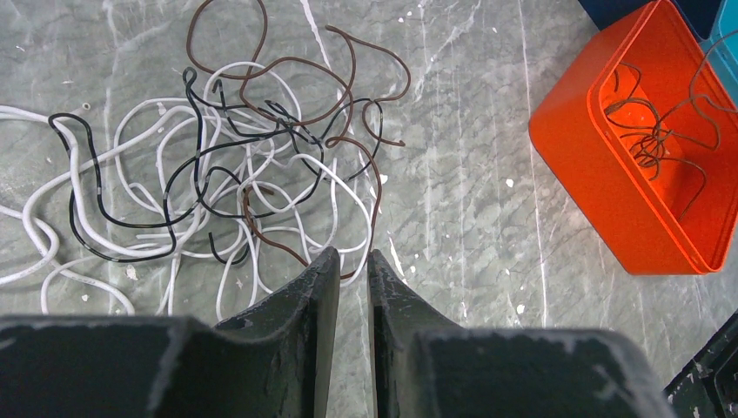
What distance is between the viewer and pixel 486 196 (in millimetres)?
277

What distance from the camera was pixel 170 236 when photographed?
18.0 centimetres

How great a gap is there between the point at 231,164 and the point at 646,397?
20.0cm

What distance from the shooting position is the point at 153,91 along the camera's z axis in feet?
0.622

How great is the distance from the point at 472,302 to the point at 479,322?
1.5cm

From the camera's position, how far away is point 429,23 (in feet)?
0.920

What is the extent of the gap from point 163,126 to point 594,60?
329mm

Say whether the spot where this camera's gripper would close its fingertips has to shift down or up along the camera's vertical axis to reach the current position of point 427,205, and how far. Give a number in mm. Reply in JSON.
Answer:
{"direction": "up", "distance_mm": 22}

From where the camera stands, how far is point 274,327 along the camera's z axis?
0.241ft

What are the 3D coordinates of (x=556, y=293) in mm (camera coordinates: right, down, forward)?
(148, 64, 293)

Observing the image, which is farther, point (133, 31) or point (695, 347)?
point (695, 347)

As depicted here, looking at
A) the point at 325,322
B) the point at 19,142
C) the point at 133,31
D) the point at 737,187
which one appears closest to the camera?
the point at 325,322

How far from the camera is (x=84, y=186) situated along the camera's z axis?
17.1 cm

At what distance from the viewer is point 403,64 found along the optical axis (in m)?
0.252

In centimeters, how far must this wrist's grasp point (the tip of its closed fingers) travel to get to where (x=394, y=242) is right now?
9.0

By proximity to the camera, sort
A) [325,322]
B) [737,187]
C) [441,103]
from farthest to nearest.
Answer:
[737,187]
[441,103]
[325,322]

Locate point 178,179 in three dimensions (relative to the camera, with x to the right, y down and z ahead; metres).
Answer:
(-0.095, -0.016, 0.188)

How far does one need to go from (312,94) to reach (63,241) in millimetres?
146

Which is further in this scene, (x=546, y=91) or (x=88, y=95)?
(x=546, y=91)

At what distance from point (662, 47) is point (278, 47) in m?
0.368

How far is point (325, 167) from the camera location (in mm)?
222

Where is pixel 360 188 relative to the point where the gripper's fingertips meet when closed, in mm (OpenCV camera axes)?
(2, -32, 83)

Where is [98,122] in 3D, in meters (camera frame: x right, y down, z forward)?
(-0.128, -0.043, 0.177)

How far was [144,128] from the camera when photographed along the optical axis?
18.5 centimetres

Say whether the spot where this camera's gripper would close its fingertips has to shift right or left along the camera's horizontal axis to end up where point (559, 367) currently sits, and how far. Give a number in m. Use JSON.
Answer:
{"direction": "right", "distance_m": 0.022}

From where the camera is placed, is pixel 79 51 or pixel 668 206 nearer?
pixel 79 51

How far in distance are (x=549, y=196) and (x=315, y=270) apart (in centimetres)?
25.5
